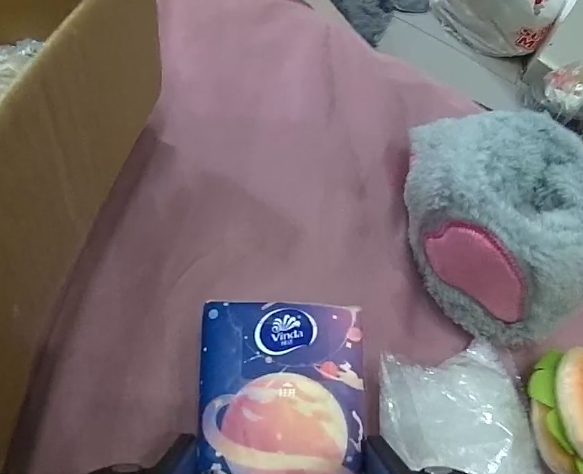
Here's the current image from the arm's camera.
### Looking at this photo, would you say the cardboard box at <24, 249> is nearer to the camera than the pink bed at <289, 137>? (yes/no)
yes

### The spot at pixel <164, 216> and the cardboard box at <24, 249>: distance?
83mm

### What depth does the camera see the spot at pixel <185, 107> at?
235mm

### Could you check which is nearer to the camera, the spot at pixel <260, 20> or the spot at pixel <164, 216>?
the spot at pixel <164, 216>

### Now find how far the pink bed at <289, 137> is from the spot at pixel <422, 281>.
87mm

### how far past the spot at pixel <86, 178> is the spot at pixel <422, 281>, depth-wise
54mm

### Along the viewing direction, how far away is the spot at pixel <109, 250>?
190mm

